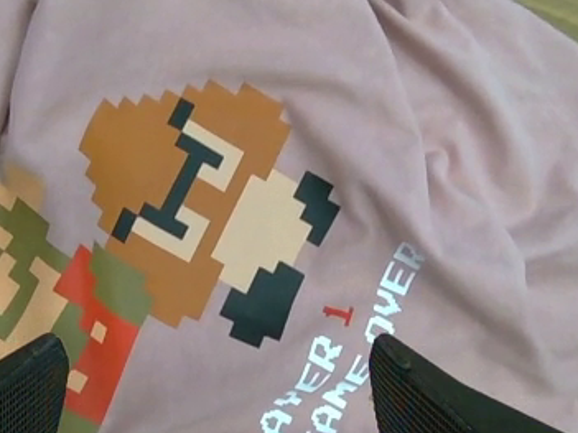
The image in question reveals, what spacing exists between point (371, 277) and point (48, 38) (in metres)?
0.17

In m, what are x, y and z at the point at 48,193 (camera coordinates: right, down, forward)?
(-0.096, -0.009, 0.253)

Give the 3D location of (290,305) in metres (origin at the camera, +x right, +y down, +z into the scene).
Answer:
(0.000, 0.039, 0.280)

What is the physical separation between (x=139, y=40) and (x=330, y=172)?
100mm

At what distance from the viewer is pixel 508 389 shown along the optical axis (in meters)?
0.31

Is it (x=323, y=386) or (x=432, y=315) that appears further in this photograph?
(x=432, y=315)

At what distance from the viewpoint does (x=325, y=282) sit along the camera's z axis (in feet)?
0.94

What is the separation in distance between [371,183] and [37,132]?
0.14 metres

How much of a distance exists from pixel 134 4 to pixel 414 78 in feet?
0.44

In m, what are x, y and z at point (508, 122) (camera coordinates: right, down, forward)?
(0.109, -0.046, 0.334)

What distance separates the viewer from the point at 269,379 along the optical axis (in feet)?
0.89

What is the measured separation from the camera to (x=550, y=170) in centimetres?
34.3

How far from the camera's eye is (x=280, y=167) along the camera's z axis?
28.8 cm

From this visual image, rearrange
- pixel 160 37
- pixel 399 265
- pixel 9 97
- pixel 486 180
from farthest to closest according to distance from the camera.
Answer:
1. pixel 486 180
2. pixel 399 265
3. pixel 160 37
4. pixel 9 97

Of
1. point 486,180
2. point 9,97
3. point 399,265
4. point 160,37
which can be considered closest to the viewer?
point 9,97

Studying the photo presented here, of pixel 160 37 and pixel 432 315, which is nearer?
pixel 160 37

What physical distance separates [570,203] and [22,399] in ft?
0.99

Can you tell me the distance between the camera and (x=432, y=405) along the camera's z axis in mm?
102

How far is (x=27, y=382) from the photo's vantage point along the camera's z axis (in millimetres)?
116

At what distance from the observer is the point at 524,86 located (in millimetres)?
342

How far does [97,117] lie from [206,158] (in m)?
0.05

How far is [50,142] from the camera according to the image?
257 millimetres
